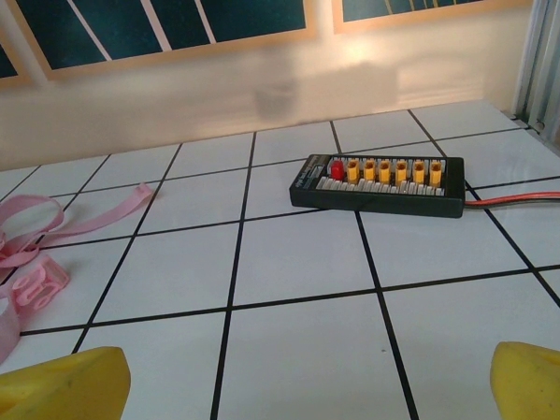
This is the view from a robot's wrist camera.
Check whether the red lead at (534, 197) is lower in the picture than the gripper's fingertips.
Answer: no
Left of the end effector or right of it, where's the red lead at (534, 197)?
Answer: right
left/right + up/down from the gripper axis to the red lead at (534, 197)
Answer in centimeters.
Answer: 17.3 right, 2.9 down
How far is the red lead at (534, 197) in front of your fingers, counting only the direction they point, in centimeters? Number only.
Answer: 18.7
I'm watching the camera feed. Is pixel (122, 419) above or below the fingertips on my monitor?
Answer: below
